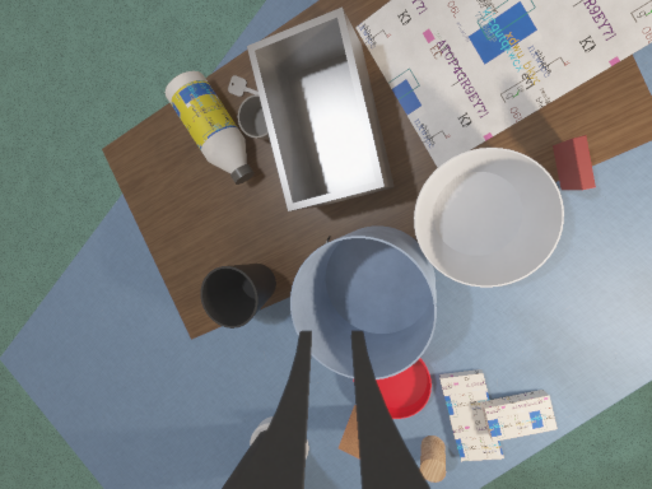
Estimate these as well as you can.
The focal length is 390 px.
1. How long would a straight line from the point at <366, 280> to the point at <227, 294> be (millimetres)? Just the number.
198
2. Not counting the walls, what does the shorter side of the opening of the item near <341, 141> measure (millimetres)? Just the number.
97
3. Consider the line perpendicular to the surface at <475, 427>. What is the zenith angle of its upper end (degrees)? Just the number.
0
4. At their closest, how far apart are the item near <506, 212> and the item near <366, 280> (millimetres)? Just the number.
5
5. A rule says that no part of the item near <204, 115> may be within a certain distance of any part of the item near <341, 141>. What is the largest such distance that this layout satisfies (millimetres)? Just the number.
66
